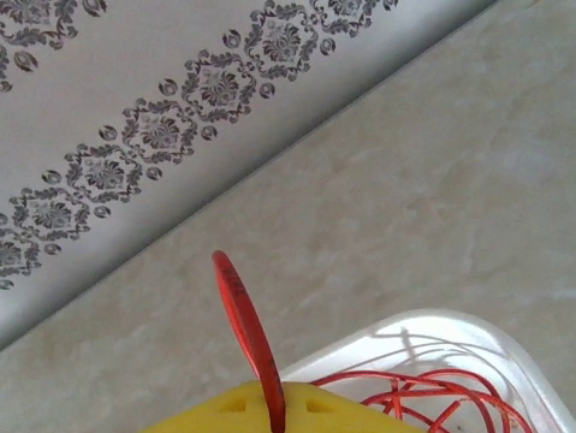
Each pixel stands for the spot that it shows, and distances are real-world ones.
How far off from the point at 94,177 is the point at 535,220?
12.82 inches

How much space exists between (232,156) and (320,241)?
127 millimetres

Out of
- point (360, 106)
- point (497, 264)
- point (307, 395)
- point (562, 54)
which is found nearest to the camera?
point (307, 395)

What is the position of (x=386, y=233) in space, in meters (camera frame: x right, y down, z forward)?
(0.068, 0.012, 0.332)

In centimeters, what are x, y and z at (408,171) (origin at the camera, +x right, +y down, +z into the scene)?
(8.7, -3.3, 34.9)

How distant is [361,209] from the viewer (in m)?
0.350

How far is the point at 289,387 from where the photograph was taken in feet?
0.282

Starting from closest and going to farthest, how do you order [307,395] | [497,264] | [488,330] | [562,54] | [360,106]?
1. [307,395]
2. [488,330]
3. [497,264]
4. [562,54]
5. [360,106]

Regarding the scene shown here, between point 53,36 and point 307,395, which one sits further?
point 53,36

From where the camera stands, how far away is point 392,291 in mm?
310

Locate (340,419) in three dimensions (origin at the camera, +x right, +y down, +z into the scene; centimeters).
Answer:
(0.8, 3.2, 7.4)

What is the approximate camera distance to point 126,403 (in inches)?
14.00

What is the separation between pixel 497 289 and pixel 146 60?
27.8 centimetres

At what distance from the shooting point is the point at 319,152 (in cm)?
39.4

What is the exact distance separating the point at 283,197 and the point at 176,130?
103mm

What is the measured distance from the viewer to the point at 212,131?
40.0 cm

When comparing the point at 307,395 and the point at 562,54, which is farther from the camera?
the point at 562,54

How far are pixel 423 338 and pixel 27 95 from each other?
11.70 inches

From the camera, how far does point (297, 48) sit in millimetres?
378

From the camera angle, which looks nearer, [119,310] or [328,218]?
[328,218]

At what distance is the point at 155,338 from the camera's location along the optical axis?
373mm

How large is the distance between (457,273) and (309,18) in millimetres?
217

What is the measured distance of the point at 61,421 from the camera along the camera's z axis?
374 mm
